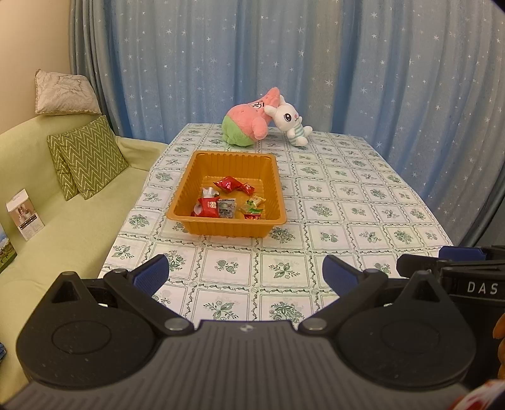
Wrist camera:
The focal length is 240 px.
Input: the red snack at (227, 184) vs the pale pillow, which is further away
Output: pale pillow
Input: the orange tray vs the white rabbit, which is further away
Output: white rabbit
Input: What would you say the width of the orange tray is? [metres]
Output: 0.215
